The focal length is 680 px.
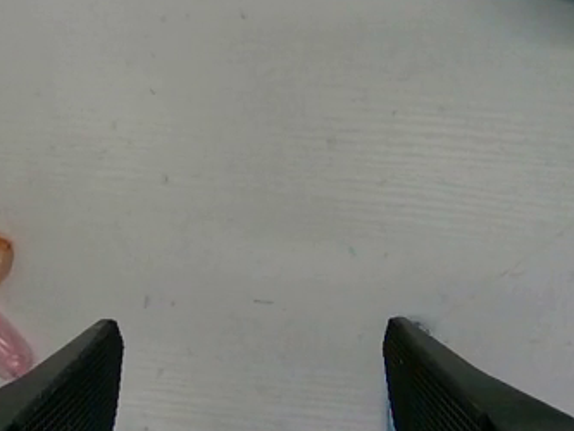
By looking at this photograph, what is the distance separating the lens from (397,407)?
0.142 metres

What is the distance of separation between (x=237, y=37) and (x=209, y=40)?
0.049ft

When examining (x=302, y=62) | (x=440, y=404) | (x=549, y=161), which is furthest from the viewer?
(x=302, y=62)

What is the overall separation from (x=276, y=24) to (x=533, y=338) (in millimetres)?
200

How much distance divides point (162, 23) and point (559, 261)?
0.764 ft

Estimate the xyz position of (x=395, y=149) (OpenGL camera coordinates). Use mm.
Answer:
(53, 33, -338)

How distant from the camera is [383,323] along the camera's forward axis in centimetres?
33.6

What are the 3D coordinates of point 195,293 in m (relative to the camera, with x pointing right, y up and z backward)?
(-0.048, -0.041, -0.353)

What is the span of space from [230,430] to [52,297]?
121mm

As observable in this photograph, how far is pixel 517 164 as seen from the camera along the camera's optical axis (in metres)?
0.328

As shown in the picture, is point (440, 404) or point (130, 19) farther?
point (130, 19)

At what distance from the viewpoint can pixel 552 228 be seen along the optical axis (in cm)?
32.4

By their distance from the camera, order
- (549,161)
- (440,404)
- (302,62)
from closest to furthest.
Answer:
(440,404) < (549,161) < (302,62)

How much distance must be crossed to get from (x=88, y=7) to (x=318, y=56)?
0.130 m

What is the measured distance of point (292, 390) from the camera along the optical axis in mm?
343

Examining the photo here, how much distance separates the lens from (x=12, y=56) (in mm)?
375

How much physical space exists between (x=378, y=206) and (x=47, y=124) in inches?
7.30

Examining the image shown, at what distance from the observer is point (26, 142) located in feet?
1.220

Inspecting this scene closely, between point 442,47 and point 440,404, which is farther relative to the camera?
point 442,47

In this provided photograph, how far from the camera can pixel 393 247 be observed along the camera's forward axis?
1.104ft

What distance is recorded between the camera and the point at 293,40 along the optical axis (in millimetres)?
348

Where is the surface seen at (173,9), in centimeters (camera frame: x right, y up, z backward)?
(-6.0, 10.9, -35.9)
